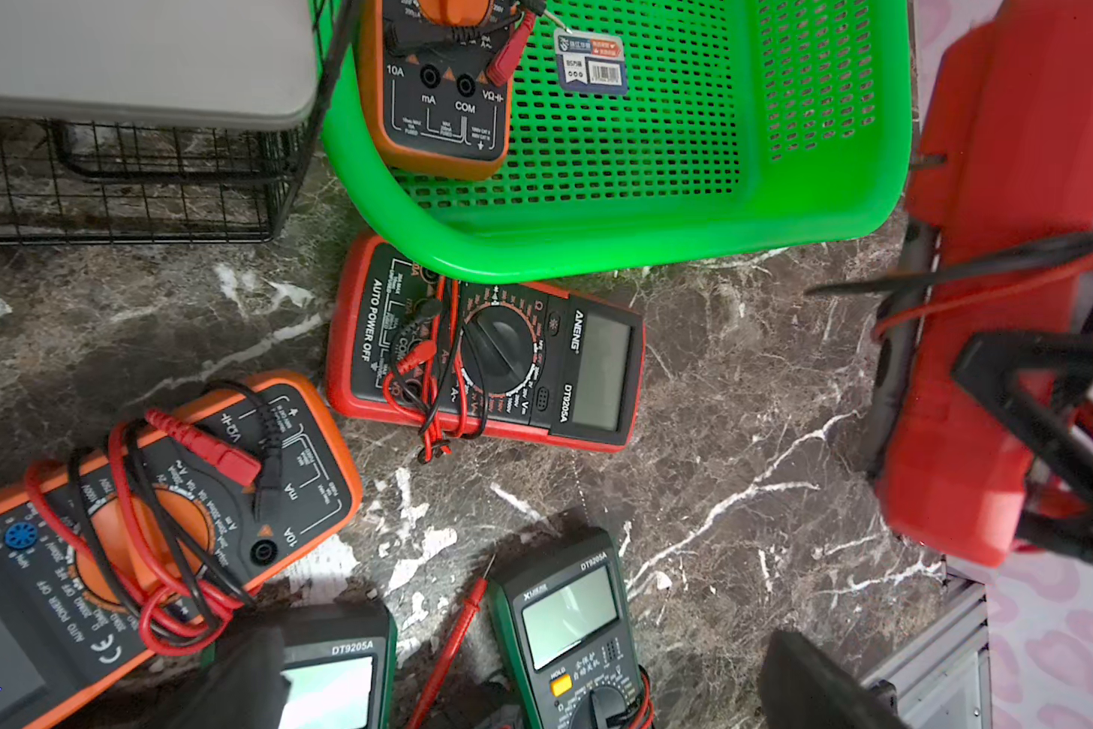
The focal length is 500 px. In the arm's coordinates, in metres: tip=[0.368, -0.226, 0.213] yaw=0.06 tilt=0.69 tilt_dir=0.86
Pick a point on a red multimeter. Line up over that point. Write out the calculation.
Red multimeter: at (551, 350)
Spot straight below the gripper: (352, 492)
Error right in the image ~ 0.110 m
Error up in the image ~ 0.064 m
Image right, in the arm's axes = (cos(yaw), sin(yaw)) = (cos(0.06), sin(0.06)) = (0.998, 0.060)
Image up, in the arm's axes = (-sin(yaw), cos(yaw)) = (-0.060, 0.998)
Move = error right * image right + error up * image up = 0.110 * (0.998, 0.060) + 0.064 * (-0.060, 0.998) = (0.106, 0.070) m
Goal = tip + move = (0.368, -0.226) + (0.106, 0.070) = (0.474, -0.156) m
Distance to move = sqrt(0.106**2 + 0.070**2) = 0.127 m
Already lined up (within 0.02 m)? 0.127 >= 0.02, so no
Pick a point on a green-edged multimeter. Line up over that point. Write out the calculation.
Green-edged multimeter: at (556, 594)
Spot straight below the gripper: (352, 492)
Error right in the image ~ 0.119 m
Error up in the image ~ -0.071 m
Image right, in the arm's axes = (cos(yaw), sin(yaw)) = (cos(0.06), sin(0.06)) = (0.998, 0.060)
Image up, in the arm's axes = (-sin(yaw), cos(yaw)) = (-0.060, 0.998)
Move = error right * image right + error up * image up = 0.119 * (0.998, 0.060) + (-0.071) * (-0.060, 0.998) = (0.123, -0.064) m
Goal = tip + move = (0.368, -0.226) + (0.123, -0.064) = (0.491, -0.290) m
Distance to move = sqrt(0.123**2 + (-0.064)**2) = 0.139 m
Already lined up (within 0.02 m)? 0.139 >= 0.02, so no
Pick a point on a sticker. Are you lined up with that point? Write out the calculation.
Sticker: at (591, 65)
Spot straight below the gripper: (352, 492)
Error right in the image ~ 0.154 m
Error up in the image ~ 0.237 m
Image right, in the arm's axes = (cos(yaw), sin(yaw)) = (cos(0.06), sin(0.06)) = (0.998, 0.060)
Image up, in the arm's axes = (-sin(yaw), cos(yaw)) = (-0.060, 0.998)
Move = error right * image right + error up * image up = 0.154 * (0.998, 0.060) + 0.237 * (-0.060, 0.998) = (0.139, 0.246) m
Goal = tip + move = (0.368, -0.226) + (0.139, 0.246) = (0.507, 0.020) m
Distance to move = sqrt(0.139**2 + 0.246**2) = 0.283 m
Lined up (within 0.02 m)? 0.283 >= 0.02, so no
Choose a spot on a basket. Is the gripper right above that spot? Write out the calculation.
Basket: at (751, 146)
Spot straight below the gripper: (352, 492)
Error right in the image ~ 0.305 m
Error up in the image ~ 0.217 m
Image right, in the arm's axes = (cos(yaw), sin(yaw)) = (cos(0.06), sin(0.06)) = (0.998, 0.060)
Image up, in the arm's axes = (-sin(yaw), cos(yaw)) = (-0.060, 0.998)
Move = error right * image right + error up * image up = 0.305 * (0.998, 0.060) + 0.217 * (-0.060, 0.998) = (0.291, 0.235) m
Goal = tip + move = (0.368, -0.226) + (0.291, 0.235) = (0.659, 0.009) m
Distance to move = sqrt(0.291**2 + 0.235**2) = 0.374 m
Lined up (within 0.02 m)? 0.374 >= 0.02, so no
